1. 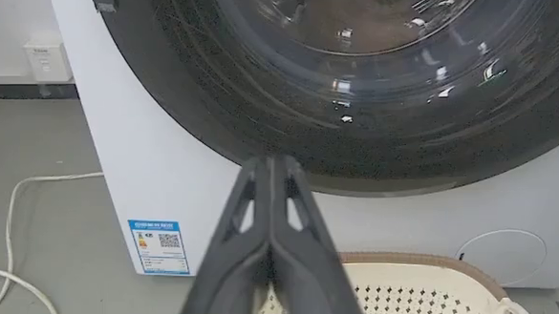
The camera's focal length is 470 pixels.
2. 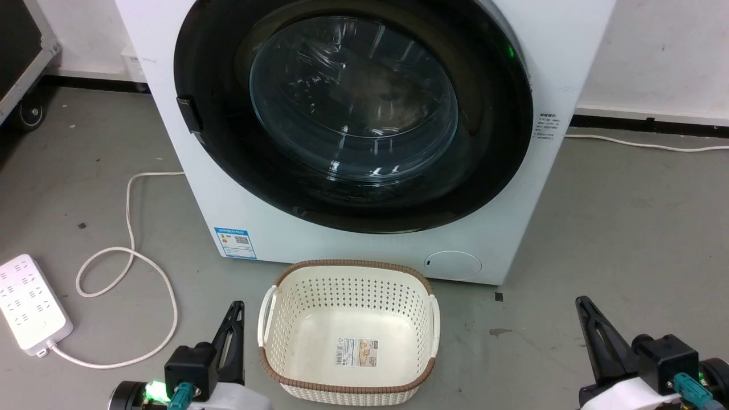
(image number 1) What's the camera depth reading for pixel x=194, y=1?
42.2 centimeters
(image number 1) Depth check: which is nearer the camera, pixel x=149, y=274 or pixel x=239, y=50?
Pixel x=239, y=50
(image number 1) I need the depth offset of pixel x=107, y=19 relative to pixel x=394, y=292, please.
-15.4 centimeters
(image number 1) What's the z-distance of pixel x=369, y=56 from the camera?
48.6 centimeters
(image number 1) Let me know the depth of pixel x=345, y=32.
47.6 centimeters
